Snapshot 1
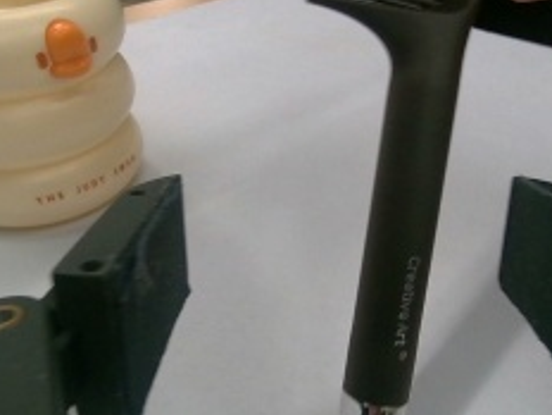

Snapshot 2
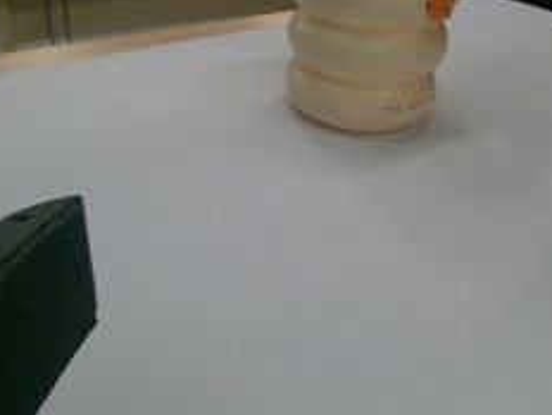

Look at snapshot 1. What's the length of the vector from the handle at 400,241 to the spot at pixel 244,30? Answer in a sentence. The spot at pixel 244,30 lies at a distance from the handle at 400,241 of about 38.4 cm.
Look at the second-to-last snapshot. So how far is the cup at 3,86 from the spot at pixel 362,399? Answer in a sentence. Taking depth into account, the cup at 3,86 and the spot at pixel 362,399 are 17.4 cm apart.
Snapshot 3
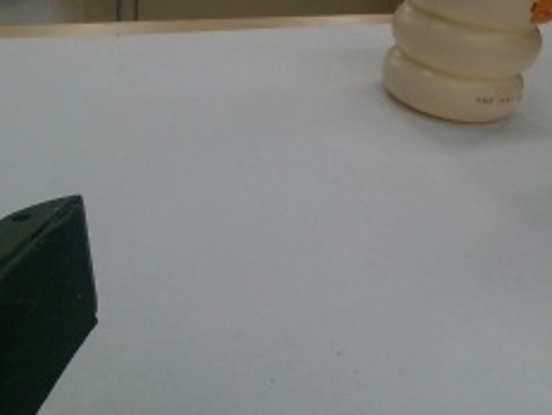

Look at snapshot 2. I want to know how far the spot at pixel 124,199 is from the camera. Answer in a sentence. The spot at pixel 124,199 appears at a camera distance of 26.5 cm.
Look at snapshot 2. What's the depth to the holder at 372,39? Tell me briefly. The holder at 372,39 is at a depth of 29.5 cm.
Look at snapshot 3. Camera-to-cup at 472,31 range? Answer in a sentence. The camera is separated from the cup at 472,31 by 32.1 cm.
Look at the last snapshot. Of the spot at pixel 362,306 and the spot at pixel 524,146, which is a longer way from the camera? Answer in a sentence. Of the spot at pixel 362,306 and the spot at pixel 524,146, the one farther from the camera is the spot at pixel 524,146.
